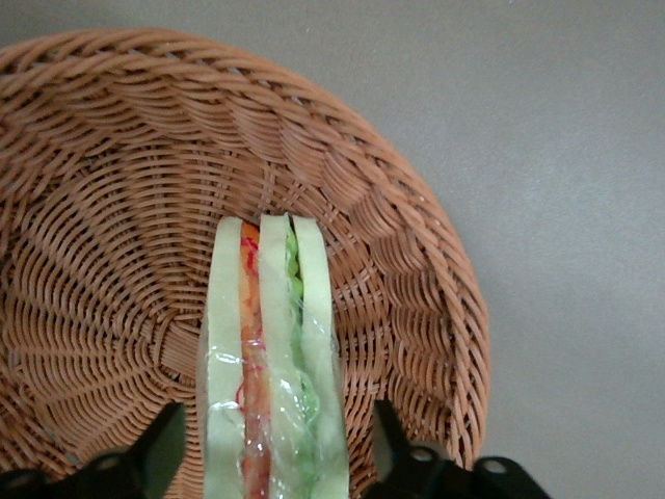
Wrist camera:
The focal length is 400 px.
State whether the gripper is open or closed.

The gripper is open, with its two fingers spread apart.

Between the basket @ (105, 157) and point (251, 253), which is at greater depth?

the basket @ (105, 157)

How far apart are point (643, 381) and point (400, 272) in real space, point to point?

162 mm

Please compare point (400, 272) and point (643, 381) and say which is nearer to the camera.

point (400, 272)

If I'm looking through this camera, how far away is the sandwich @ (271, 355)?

144 mm

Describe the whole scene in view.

A round, brown wicker basket sits on a plain grey surface, with part of it cut off by the photo's edge. Inside it is a sandwich in clear wrapping, with pale green-tinted bread and layers of orange-red and green filling. Two black gripper fingers reach in from the bottom of the photo.

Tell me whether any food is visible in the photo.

Yes, there is a wrapped sandwich.

